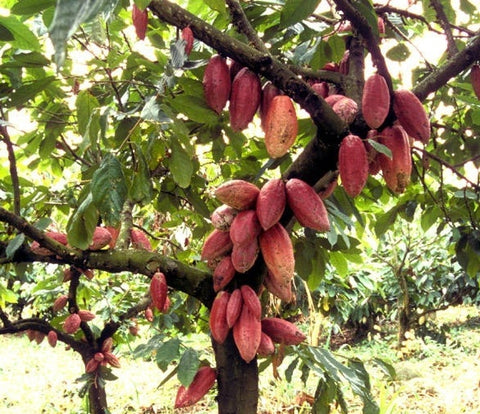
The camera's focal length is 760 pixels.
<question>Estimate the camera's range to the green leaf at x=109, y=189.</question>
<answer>204 cm.</answer>
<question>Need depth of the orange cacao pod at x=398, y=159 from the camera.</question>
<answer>210 cm.</answer>
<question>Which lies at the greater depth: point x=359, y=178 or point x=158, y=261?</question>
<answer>Point x=158, y=261.</answer>
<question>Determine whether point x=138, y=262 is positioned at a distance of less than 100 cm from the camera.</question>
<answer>No.</answer>
